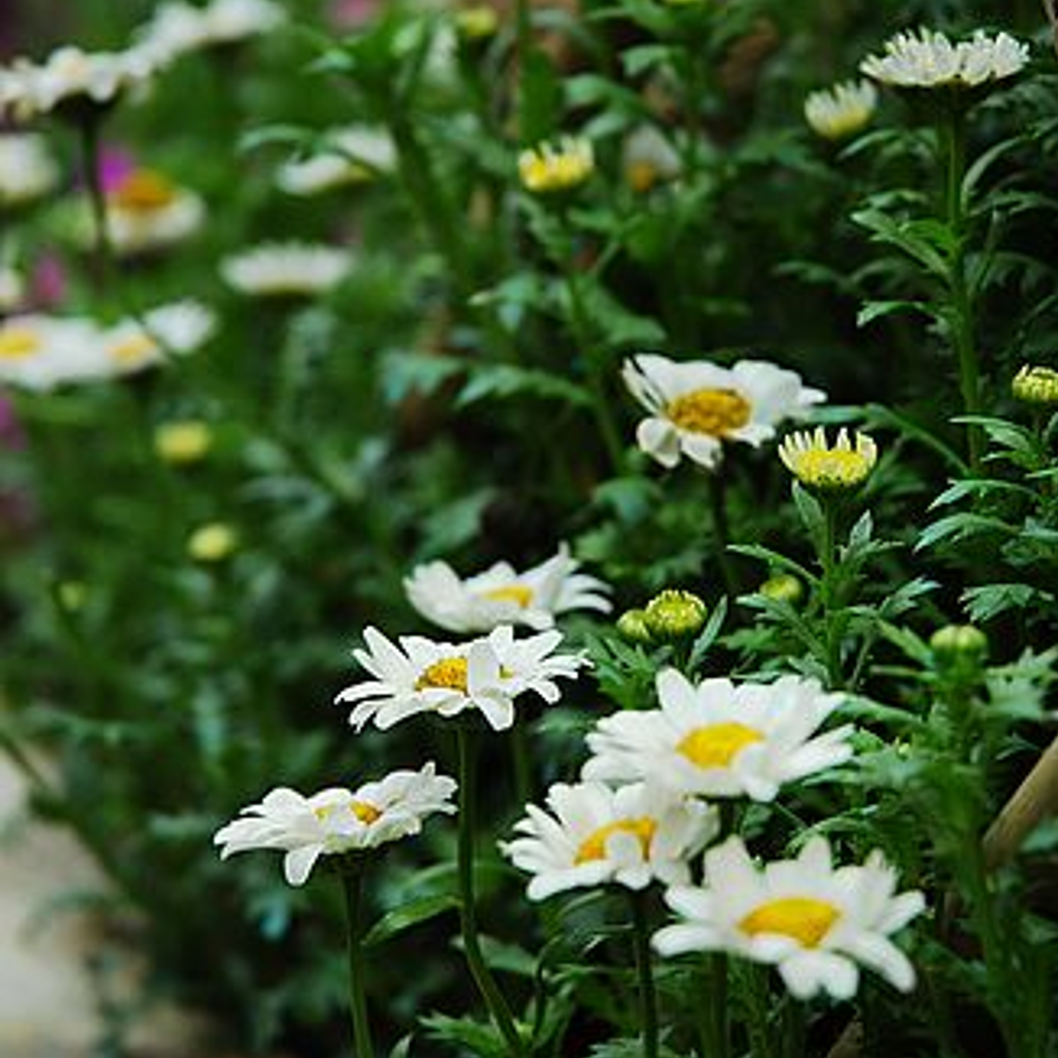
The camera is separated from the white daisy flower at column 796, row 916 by 54.2 cm.
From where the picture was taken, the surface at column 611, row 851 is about 55.1 cm away.
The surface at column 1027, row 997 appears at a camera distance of 55.4 cm.
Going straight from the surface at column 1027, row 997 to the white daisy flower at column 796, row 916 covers 3.5 cm.
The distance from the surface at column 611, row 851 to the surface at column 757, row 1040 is 5.2 cm.
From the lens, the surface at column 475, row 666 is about 59.6 cm away.
